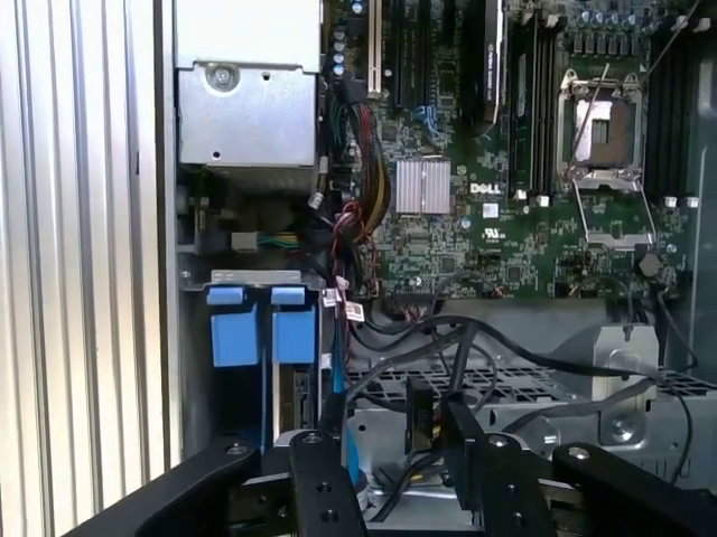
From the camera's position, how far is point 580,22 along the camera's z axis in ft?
1.22

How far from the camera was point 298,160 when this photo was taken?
21.2 centimetres

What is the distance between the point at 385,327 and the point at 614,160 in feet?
0.81

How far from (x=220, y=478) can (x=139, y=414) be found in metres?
0.31

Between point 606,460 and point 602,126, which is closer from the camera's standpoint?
point 606,460

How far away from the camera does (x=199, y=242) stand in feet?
0.76

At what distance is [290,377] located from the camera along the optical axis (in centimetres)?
23.2

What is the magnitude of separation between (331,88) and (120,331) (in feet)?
0.83

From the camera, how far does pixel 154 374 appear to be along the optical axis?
0.36 m

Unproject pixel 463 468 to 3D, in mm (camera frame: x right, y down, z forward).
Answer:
(27, 50, 114)

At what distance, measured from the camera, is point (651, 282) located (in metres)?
0.40

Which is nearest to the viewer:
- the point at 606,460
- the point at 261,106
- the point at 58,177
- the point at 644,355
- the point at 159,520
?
the point at 159,520

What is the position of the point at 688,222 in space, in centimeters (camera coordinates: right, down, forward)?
(29.6, -4.7, 39.3)

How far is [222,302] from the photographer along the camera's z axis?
21.8 centimetres

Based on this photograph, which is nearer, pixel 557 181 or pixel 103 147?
pixel 103 147

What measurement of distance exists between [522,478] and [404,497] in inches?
7.80

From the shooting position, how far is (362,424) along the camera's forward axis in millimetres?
294

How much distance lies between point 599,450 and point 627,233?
34.7 centimetres

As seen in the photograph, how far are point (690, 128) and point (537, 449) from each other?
322 millimetres

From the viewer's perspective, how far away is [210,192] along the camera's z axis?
242mm

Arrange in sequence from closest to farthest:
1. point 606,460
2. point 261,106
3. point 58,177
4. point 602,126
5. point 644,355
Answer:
1. point 606,460
2. point 261,106
3. point 644,355
4. point 58,177
5. point 602,126

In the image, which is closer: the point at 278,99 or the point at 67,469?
the point at 278,99

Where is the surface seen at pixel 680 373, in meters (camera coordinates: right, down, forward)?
(0.289, 0.089, 0.393)
